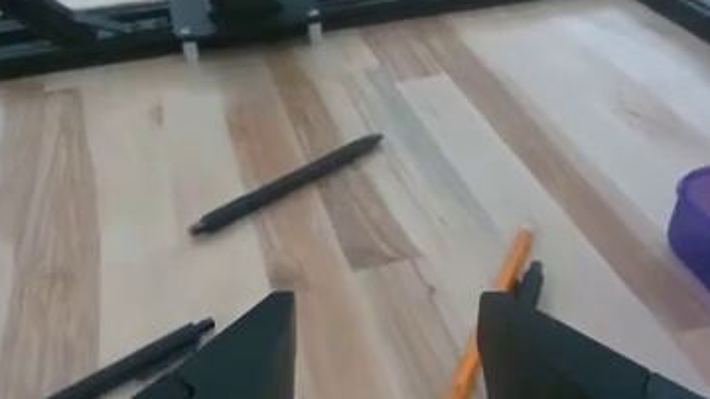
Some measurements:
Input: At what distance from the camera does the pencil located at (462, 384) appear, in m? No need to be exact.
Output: 0.28 meters
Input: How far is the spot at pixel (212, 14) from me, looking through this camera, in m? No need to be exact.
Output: 0.54 meters
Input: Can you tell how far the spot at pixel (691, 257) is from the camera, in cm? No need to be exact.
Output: 33 centimeters
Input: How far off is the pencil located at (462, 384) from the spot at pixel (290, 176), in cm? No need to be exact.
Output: 17 centimeters
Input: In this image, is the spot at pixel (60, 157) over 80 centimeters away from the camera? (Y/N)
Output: N
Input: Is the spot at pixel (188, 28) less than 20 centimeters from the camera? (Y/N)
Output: N
